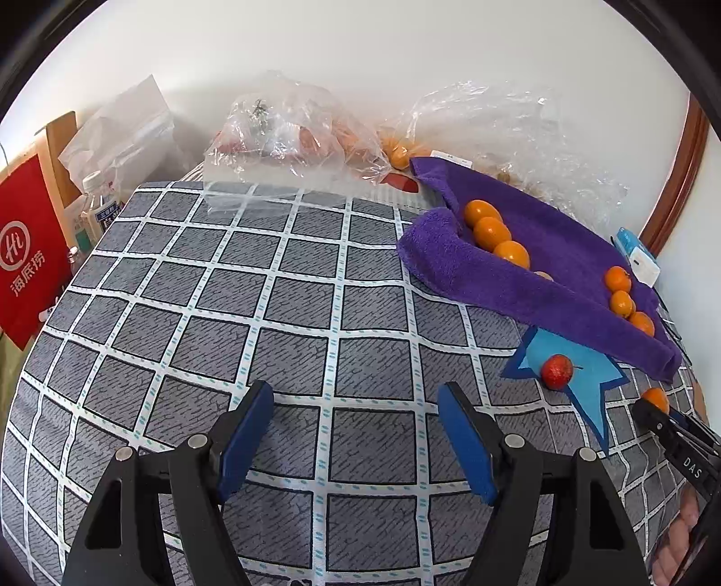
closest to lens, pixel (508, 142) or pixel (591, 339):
pixel (591, 339)
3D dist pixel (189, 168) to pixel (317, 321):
0.415 meters
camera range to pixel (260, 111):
0.231 meters
